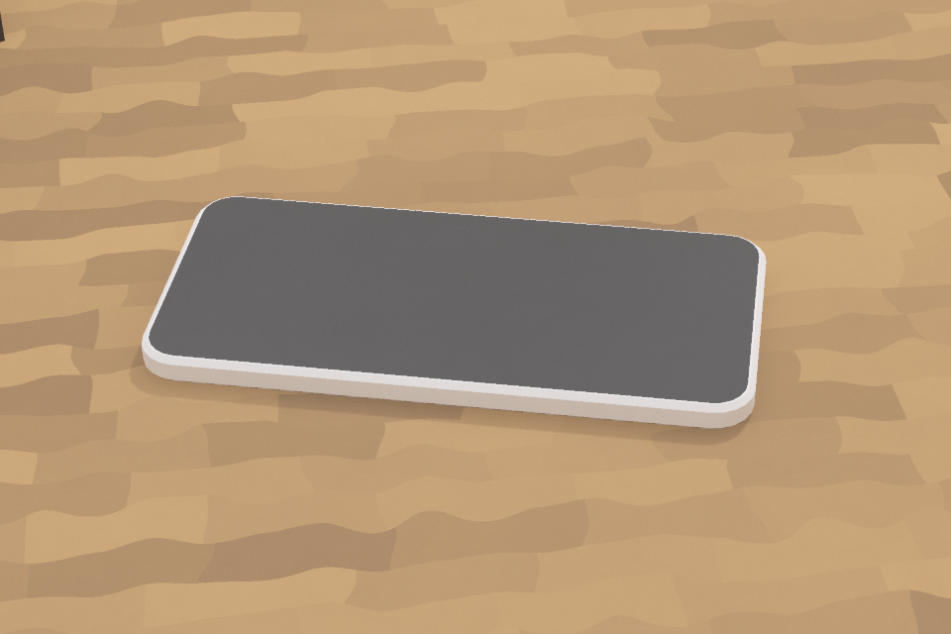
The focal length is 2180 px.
Find the distance between the phone at (465, 311) and the camera. (Unit: cm) Return JSON. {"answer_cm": 57.8}
Find the distance between pixel (140, 415) and the camera. (Unit: cm) Return JSON. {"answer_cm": 55.8}
Find the distance between pixel (394, 350) and the camera. (Unit: cm) Return JSON. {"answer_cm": 56.5}
Find the distance between pixel (821, 36) and the camera. (Unit: cm) Return JSON. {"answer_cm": 70.7}
Find the distance between pixel (484, 55) and the camera. (Unit: cm) Return JSON. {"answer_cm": 69.9}
Find the distance between pixel (391, 367) and the camera. (Unit: cm) Return JSON. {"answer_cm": 55.9}
I'd like to know the distance between pixel (484, 55) and the phone at (465, 311). (Unit: cm) Return JSON. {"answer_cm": 14.7}
Range to pixel (204, 316)? (Unit: cm) Return JSON. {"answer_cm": 57.7}
